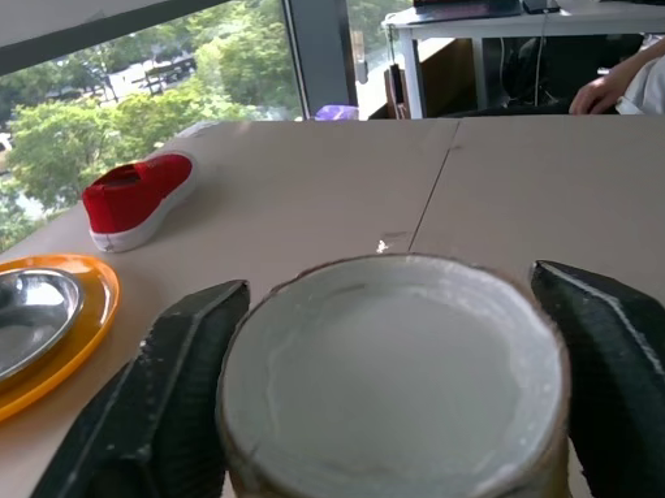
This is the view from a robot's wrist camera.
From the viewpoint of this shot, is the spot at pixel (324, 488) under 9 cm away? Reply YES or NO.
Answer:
YES.
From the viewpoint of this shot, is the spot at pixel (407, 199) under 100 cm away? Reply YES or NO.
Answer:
YES.
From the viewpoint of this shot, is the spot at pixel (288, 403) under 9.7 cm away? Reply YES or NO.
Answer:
YES.
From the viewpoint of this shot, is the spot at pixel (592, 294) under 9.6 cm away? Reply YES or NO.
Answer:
YES.
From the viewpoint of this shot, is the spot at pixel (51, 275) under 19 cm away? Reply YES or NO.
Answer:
NO.
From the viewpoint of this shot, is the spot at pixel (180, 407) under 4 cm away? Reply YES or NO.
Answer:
NO.
